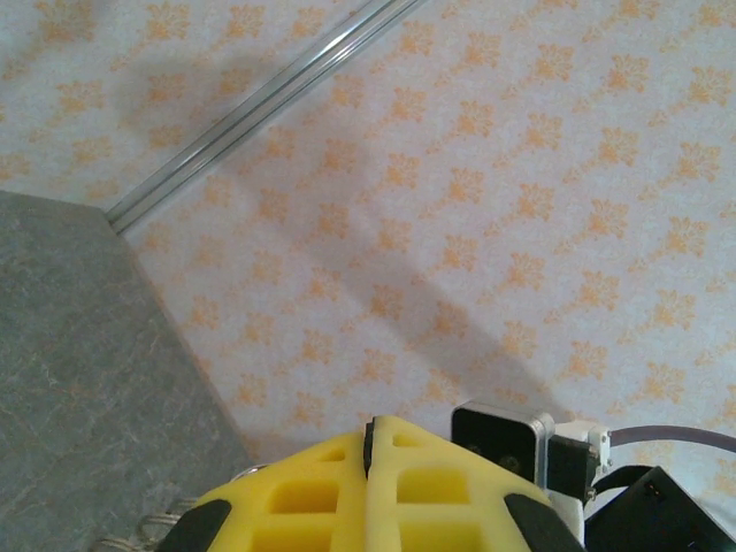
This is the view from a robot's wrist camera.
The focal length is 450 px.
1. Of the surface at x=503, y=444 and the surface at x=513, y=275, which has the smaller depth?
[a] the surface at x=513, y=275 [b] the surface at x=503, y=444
b
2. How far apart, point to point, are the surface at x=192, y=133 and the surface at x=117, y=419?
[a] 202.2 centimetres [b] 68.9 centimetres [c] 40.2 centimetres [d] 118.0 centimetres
c
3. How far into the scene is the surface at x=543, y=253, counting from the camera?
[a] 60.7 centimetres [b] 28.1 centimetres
a
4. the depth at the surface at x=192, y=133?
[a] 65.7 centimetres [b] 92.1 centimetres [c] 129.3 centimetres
a
